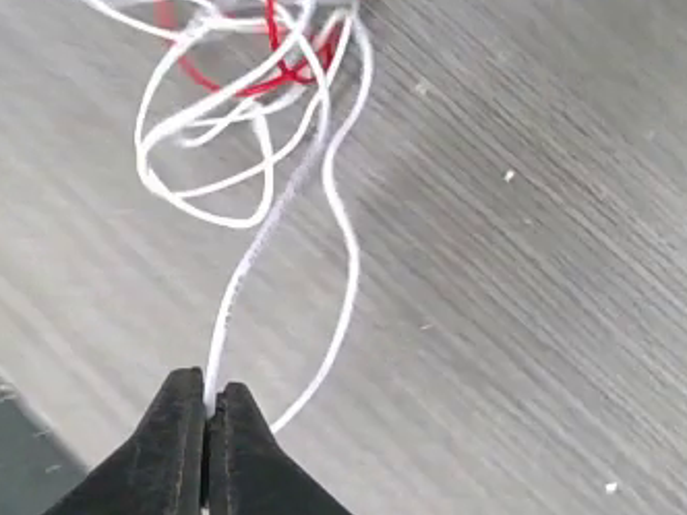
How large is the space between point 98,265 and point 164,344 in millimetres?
35

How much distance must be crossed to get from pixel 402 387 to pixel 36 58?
15.8 centimetres

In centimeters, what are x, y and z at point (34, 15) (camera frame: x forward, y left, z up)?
(25.5, 10.0, 7.9)

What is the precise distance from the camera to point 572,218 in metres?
0.23

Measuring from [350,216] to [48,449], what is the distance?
141 mm

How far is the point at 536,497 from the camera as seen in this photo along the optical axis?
24.8 centimetres

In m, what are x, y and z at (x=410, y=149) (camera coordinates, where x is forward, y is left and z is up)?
(0.239, -0.018, 0.030)

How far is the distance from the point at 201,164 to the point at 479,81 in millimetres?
85

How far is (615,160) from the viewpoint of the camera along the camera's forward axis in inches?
9.01

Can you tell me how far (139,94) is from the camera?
9.94 inches

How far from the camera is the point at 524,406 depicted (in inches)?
9.61

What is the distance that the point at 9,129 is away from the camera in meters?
0.26

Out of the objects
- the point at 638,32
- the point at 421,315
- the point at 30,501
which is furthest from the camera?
the point at 30,501

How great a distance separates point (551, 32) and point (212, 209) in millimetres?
109

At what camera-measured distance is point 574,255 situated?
235mm

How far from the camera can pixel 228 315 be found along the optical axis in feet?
0.84

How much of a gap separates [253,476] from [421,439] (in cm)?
16.3

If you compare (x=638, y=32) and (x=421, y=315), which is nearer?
(x=638, y=32)

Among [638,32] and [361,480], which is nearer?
[638,32]

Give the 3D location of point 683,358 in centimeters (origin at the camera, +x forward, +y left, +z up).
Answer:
(23.4, -9.1, -2.8)

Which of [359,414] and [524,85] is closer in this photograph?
[524,85]

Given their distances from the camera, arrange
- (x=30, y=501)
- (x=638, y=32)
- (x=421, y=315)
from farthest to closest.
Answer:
1. (x=30, y=501)
2. (x=421, y=315)
3. (x=638, y=32)

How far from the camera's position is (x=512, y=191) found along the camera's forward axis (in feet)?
0.77
